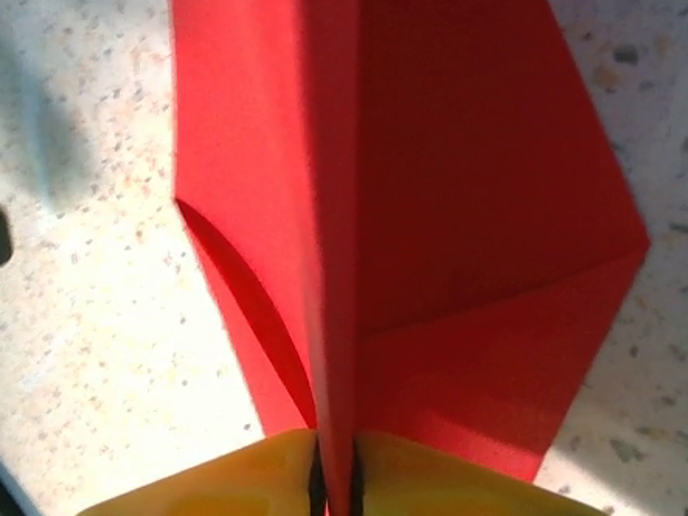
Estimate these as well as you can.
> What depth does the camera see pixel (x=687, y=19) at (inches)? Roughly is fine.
3
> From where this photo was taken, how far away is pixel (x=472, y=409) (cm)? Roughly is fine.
10
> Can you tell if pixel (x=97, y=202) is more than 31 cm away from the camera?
no
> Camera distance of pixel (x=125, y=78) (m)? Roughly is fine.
0.14
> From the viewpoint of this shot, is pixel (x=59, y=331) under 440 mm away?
yes
